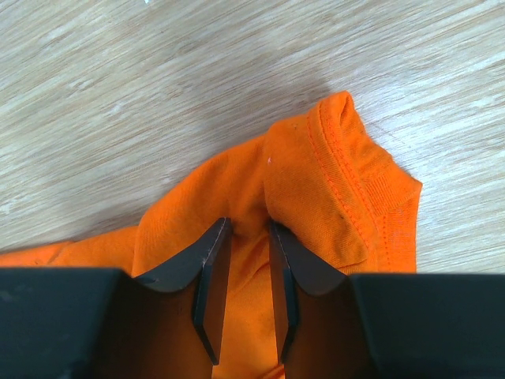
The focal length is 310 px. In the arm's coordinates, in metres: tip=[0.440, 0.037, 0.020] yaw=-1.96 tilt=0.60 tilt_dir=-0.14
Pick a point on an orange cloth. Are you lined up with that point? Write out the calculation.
Orange cloth: at (316, 175)
Going straight down, the gripper lands at: (247, 226)
Error right in the image ≈ 0.030 m
Error up in the image ≈ 0.033 m
Image right, in the arm's axes = (cos(yaw), sin(yaw)) = (cos(-1.96), sin(-1.96)) = (-0.379, -0.925)
Image up, in the arm's axes = (-sin(yaw), cos(yaw)) = (0.925, -0.379)
Move = error right × image right + error up × image up = 0.030 × (-0.379, -0.925) + 0.033 × (0.925, -0.379) = (0.019, -0.040) m
New position = tip + move = (0.440, 0.037) + (0.019, -0.040) = (0.459, -0.003) m
Distance to move = √(0.019² + (-0.040)²) = 0.044 m
Lined up (within 0.02 m)? 0.044 ≥ 0.02, so no
